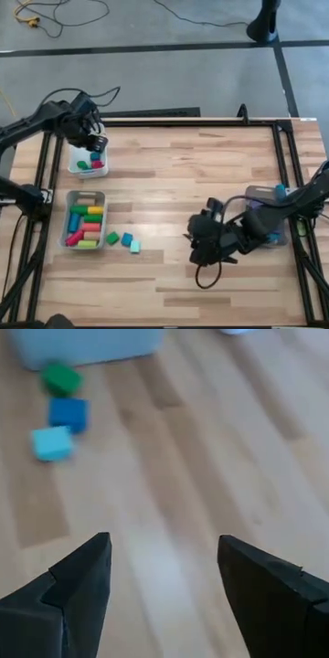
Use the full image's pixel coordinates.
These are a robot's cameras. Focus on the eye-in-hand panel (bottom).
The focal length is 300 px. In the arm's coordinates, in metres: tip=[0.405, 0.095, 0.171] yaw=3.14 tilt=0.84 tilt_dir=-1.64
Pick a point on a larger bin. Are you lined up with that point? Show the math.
Larger bin: at (84, 345)
Where the gripper would land, going straight down: (135, 604)
Gap right in the picture ~ -0.062 m
Gap up in the picture ~ 0.270 m
Picture right, in the arm's axes = (cos(yaw), sin(yaw)) = (cos(3.14), sin(3.14)) = (-1.000, 0.002)
Picture up, in the arm's axes = (-sin(yaw), cos(yaw)) = (-0.002, -1.000)
Move = gap right * picture right + gap up * picture up = -0.062 * (-1.000, 0.002) + 0.270 * (-0.002, -1.000) = (0.061, -0.270) m
Target = tip + move = (0.405, 0.095) + (0.061, -0.270) = (0.466, -0.175) m
Distance to move = sqrt(0.061**2 + (-0.270)**2) = 0.277 m
Lined up (within 0.02 m)? 0.277 >= 0.02, so no
